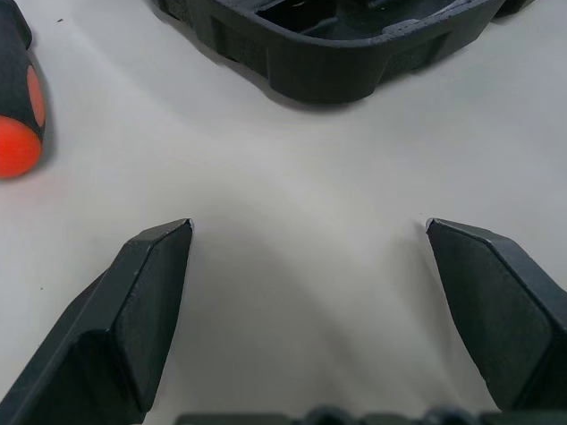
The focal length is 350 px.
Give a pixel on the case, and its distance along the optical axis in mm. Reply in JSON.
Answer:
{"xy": [327, 51], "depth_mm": 111}

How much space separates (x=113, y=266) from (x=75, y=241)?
1.78 inches

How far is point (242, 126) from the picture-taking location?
133 millimetres

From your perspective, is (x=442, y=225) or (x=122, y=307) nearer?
(x=122, y=307)

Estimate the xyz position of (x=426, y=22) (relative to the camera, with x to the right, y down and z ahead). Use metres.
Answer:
(0.049, -0.065, 0.120)

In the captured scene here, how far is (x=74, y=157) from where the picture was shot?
12.2 cm

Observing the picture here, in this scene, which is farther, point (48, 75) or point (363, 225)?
point (48, 75)

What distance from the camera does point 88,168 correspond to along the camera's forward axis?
119 millimetres

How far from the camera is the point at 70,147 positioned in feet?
0.41

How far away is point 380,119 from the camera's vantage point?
0.445 feet

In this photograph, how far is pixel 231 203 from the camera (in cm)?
11.3

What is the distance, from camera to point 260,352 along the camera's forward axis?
0.294 ft

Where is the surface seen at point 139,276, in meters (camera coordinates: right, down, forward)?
(-0.027, 0.012, 0.066)

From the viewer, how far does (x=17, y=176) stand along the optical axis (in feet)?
0.38

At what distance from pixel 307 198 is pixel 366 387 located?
5.7 centimetres

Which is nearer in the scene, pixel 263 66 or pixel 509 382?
pixel 509 382

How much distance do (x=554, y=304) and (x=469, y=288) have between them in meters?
0.02
